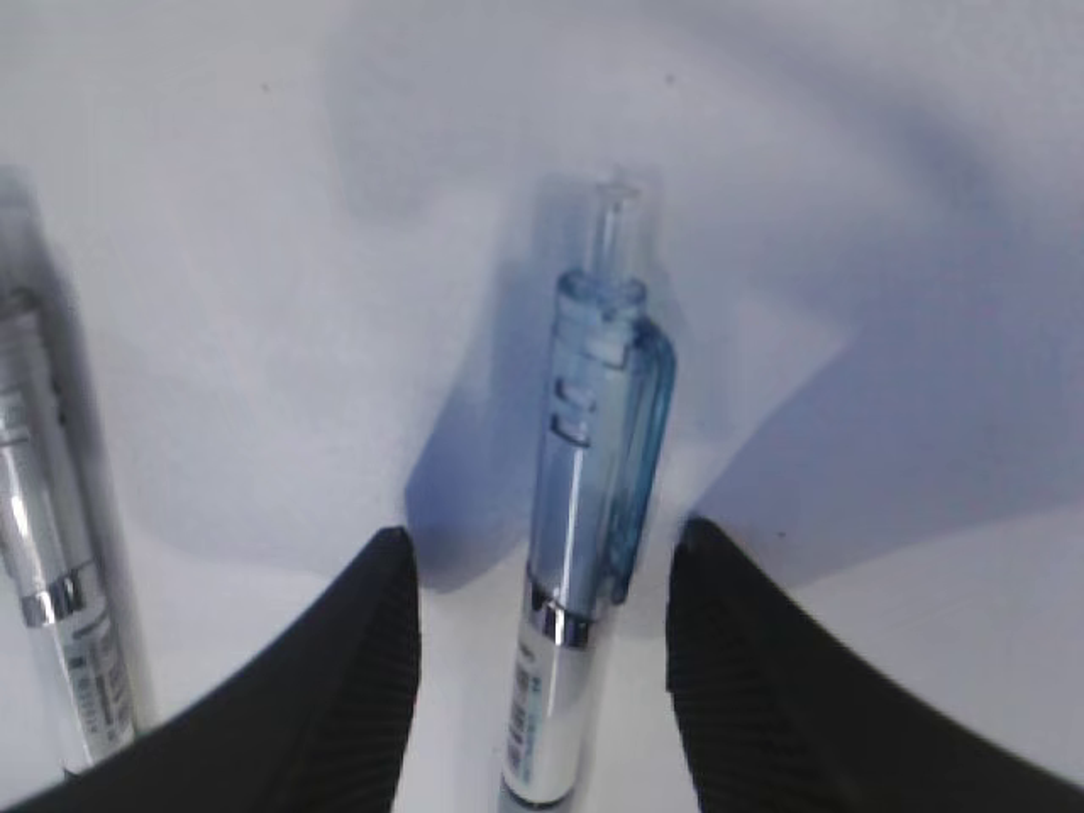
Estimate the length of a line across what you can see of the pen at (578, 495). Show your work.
Actual span ≈ 1.5 cm
Endpoints: (535, 490), (646, 504)
Span in pixels = √((646 − 535)² + (504 − 490)²) = 112 px
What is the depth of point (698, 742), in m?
0.104
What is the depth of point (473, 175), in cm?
9.9
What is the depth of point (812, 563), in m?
0.116
